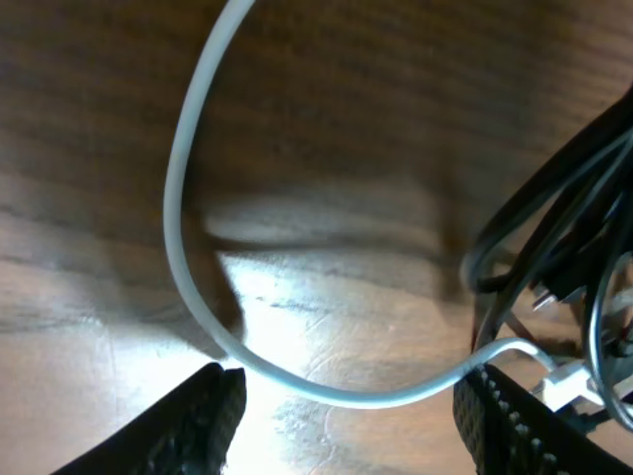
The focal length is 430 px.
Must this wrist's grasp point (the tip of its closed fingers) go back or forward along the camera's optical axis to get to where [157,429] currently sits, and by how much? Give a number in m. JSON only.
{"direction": "back", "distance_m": 0.028}

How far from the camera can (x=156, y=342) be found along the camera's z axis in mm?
98

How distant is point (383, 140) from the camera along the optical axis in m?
0.084

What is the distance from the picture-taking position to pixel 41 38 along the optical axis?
2.69 inches

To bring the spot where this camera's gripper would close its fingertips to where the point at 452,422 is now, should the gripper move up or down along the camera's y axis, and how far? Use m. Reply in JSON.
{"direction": "down", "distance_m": 0.024}

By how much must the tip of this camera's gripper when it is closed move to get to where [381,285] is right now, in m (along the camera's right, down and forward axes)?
(0.009, -0.023, 0.006)

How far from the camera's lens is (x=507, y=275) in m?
0.101

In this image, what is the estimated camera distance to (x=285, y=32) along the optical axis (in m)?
0.072

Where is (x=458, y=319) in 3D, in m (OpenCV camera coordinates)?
(0.037, 0.022, 0.110)

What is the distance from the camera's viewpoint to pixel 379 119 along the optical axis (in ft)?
0.268

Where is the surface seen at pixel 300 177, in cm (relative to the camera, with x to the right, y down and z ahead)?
(-0.3, -1.2, 8.5)

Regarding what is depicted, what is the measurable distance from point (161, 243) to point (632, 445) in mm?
188

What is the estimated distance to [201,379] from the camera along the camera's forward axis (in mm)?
85

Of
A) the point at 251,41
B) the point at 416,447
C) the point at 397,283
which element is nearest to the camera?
the point at 251,41

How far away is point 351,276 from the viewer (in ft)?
0.321

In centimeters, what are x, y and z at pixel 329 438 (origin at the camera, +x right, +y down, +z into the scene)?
(0.4, 5.8, 12.4)

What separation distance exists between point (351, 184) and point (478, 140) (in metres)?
0.028

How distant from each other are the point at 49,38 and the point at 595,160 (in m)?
0.101

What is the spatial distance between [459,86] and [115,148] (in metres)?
0.064

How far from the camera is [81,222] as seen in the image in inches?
3.25

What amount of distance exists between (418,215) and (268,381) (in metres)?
0.056

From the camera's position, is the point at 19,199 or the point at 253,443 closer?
the point at 19,199

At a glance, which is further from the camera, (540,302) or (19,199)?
(540,302)

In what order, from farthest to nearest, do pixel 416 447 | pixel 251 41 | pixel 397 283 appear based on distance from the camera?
1. pixel 416 447
2. pixel 397 283
3. pixel 251 41

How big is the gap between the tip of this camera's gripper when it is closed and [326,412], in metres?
0.028

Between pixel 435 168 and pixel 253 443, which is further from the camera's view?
pixel 253 443

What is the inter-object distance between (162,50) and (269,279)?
4.8cm
